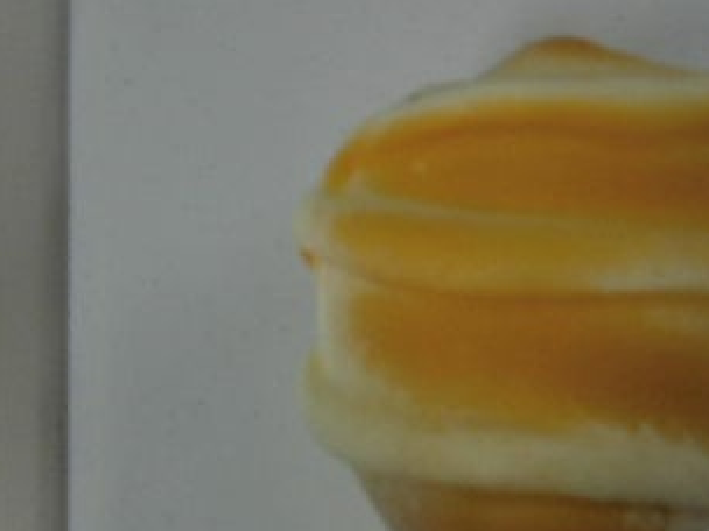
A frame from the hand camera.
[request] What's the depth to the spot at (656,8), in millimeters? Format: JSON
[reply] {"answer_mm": 163}
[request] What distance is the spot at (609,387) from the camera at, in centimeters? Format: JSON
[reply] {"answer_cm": 11.1}
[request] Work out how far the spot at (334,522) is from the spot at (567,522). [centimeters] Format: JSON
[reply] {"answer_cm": 8.0}
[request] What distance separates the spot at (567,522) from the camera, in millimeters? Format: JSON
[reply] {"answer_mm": 113}
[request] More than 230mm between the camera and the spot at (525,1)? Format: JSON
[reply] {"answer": false}
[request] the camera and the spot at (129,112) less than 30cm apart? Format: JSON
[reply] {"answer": true}
